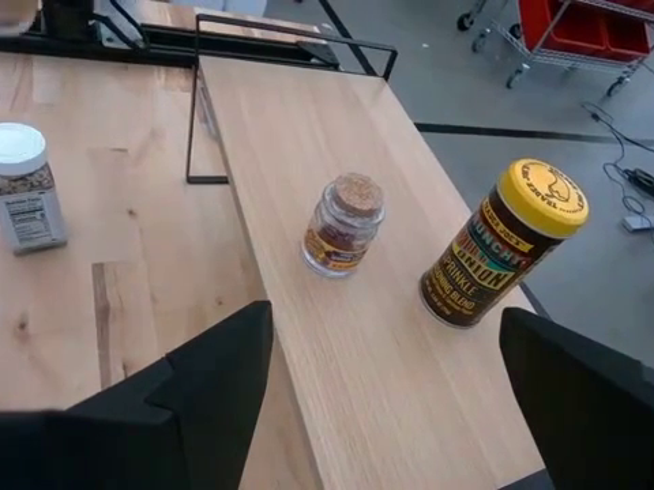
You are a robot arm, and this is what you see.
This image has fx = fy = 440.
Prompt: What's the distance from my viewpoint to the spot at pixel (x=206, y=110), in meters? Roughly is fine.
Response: The camera is 0.59 meters from the spot at pixel (x=206, y=110).

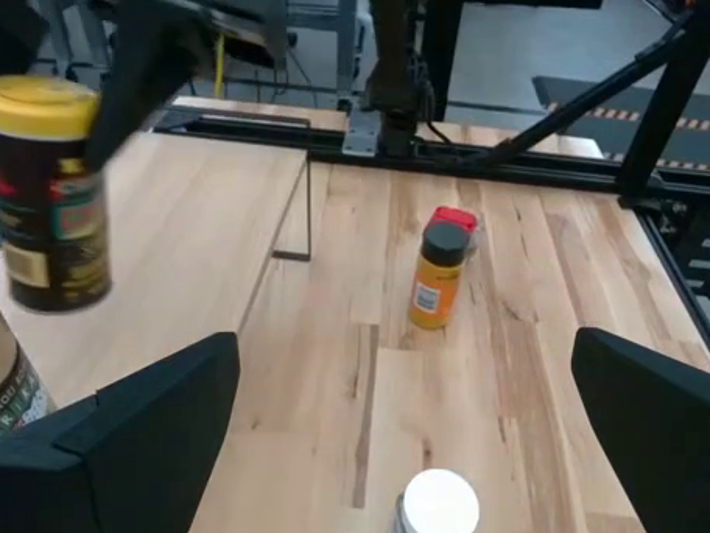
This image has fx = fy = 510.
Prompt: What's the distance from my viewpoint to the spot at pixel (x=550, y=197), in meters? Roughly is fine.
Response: The camera is 0.76 meters from the spot at pixel (x=550, y=197).

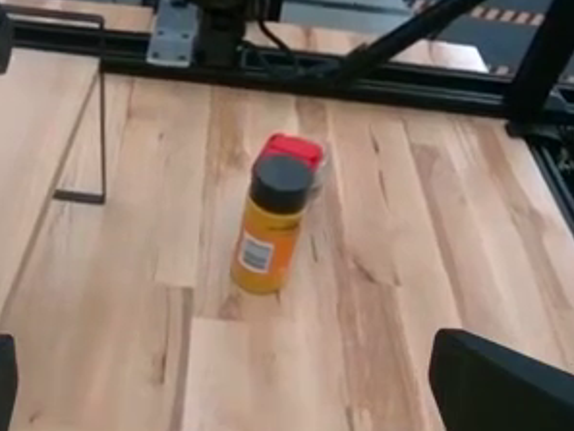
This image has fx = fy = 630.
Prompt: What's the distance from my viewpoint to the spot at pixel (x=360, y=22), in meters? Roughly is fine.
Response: The camera is 2.74 meters from the spot at pixel (x=360, y=22).

